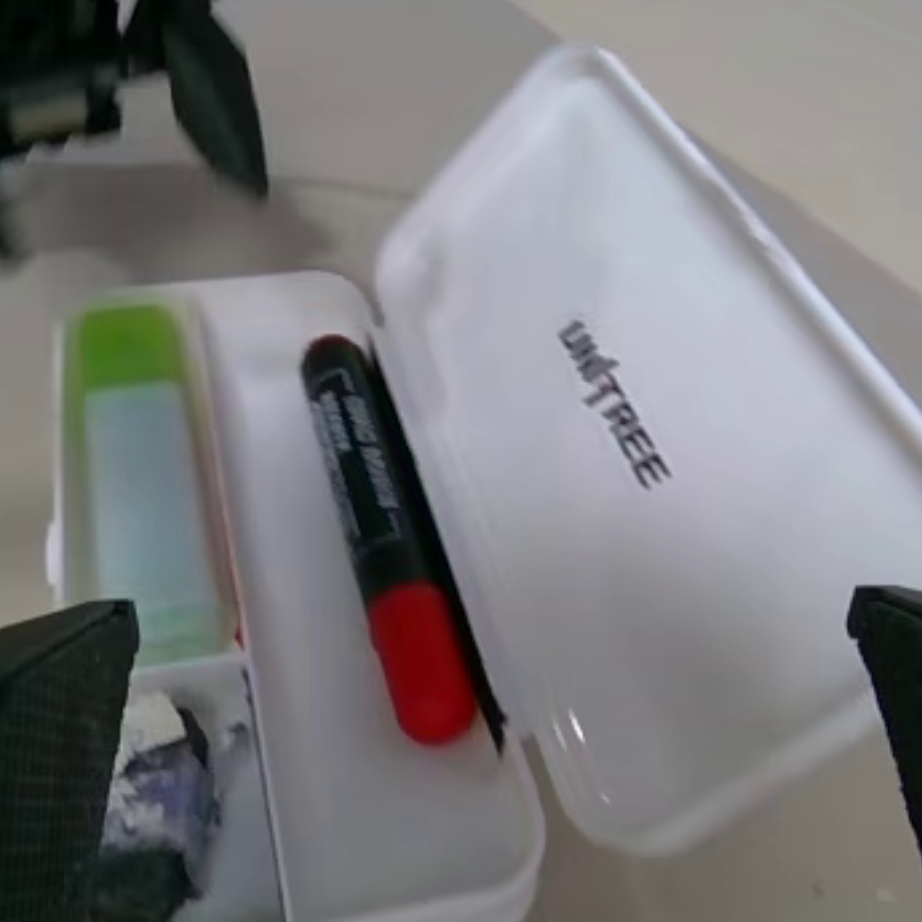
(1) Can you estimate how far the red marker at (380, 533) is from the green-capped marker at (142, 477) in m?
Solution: Approx. 0.062 metres
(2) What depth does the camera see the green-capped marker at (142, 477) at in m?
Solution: Approx. 0.256 metres
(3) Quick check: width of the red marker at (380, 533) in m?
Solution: Approx. 0.016 metres
